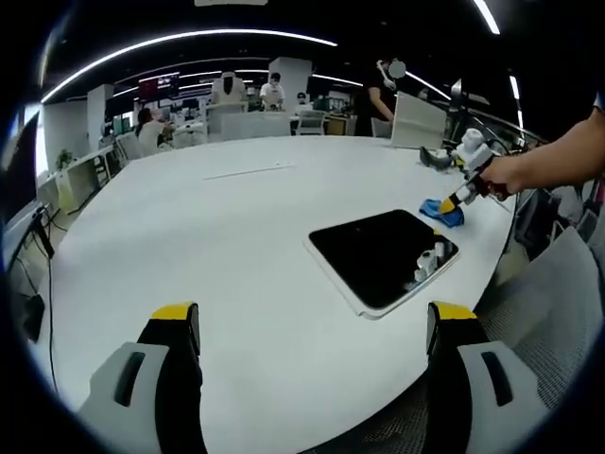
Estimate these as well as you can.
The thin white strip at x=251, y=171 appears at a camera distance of 23 in.
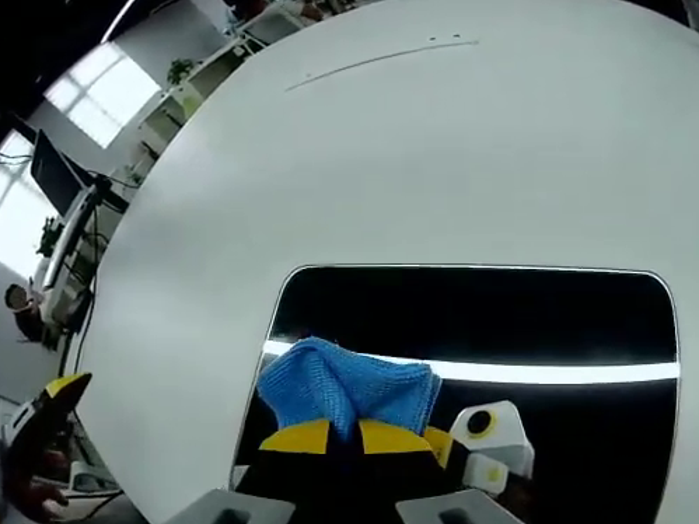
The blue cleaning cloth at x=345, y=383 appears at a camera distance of 4 in.
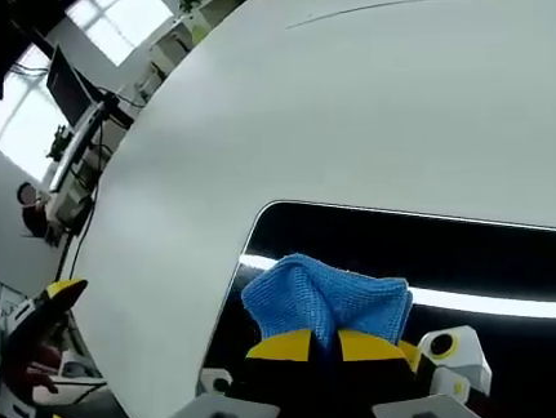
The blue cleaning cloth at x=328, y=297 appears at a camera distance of 4 in.
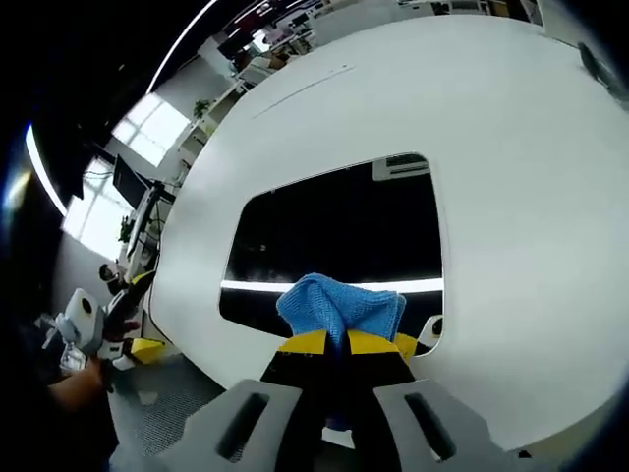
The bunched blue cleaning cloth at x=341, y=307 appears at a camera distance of 5 in.
